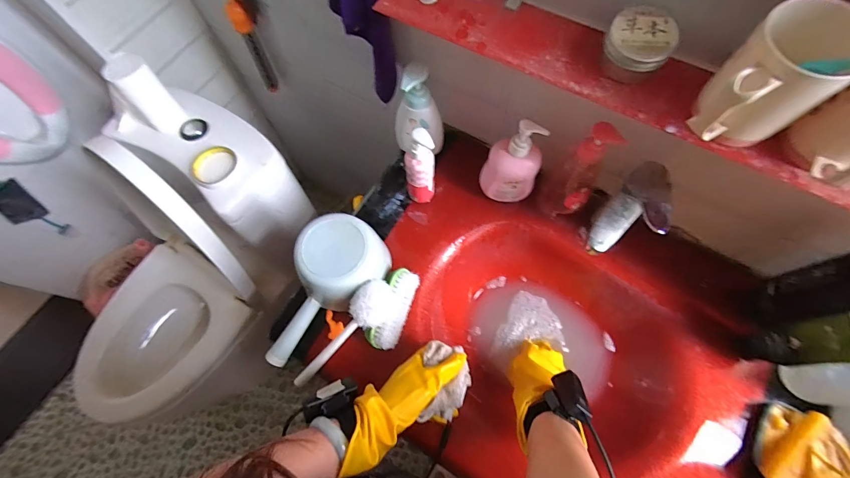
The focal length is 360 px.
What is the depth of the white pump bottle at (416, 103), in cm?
62.1
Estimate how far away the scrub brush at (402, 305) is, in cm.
58.3
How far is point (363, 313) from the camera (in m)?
0.533
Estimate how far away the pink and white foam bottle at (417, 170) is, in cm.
60.0
